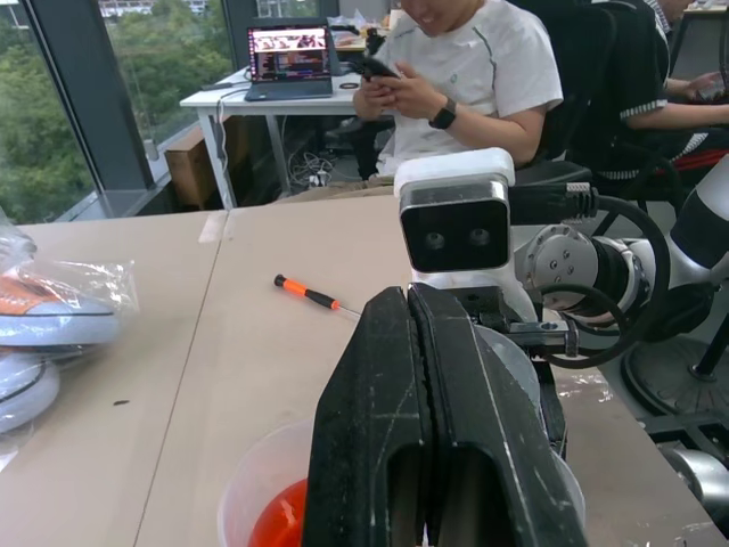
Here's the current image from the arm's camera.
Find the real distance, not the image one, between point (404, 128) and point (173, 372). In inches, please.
Looks like 34.6 inches.
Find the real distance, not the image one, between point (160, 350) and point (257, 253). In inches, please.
Looks like 7.1 inches.
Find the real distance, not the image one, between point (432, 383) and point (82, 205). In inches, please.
Looks like 60.7 inches.
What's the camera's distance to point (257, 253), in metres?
I'd say 0.573 metres.
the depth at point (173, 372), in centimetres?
Looks like 41.5 centimetres.
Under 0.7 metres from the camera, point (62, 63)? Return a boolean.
false
